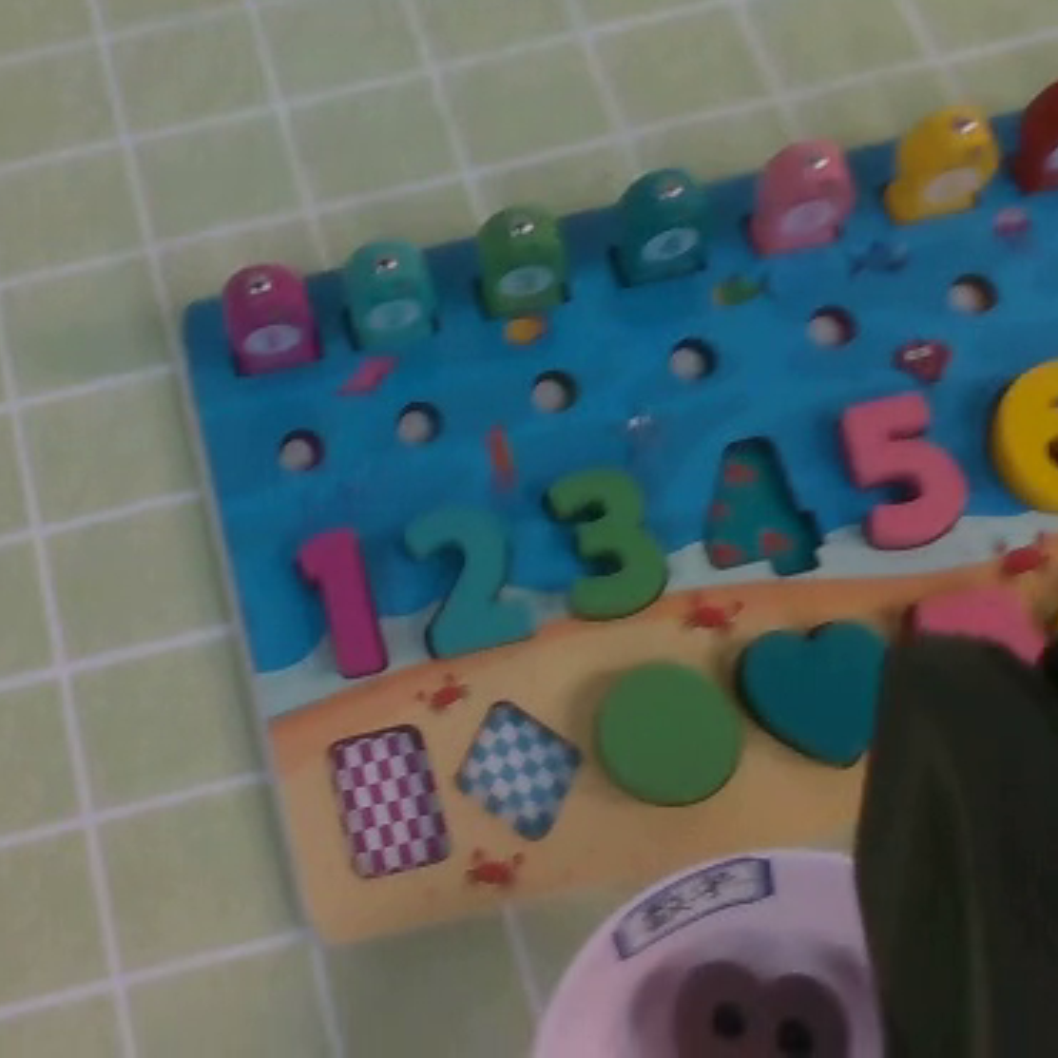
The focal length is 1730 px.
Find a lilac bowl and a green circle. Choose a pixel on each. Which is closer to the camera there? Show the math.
Lilac bowl: pixel (588, 1010), depth ≈ 38.9 cm
Green circle: pixel (671, 737), depth ≈ 43.7 cm
Comparison: 38.9 < 43.7
Answer: lilac bowl
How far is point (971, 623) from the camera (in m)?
0.44
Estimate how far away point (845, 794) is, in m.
0.43
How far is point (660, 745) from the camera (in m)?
0.44
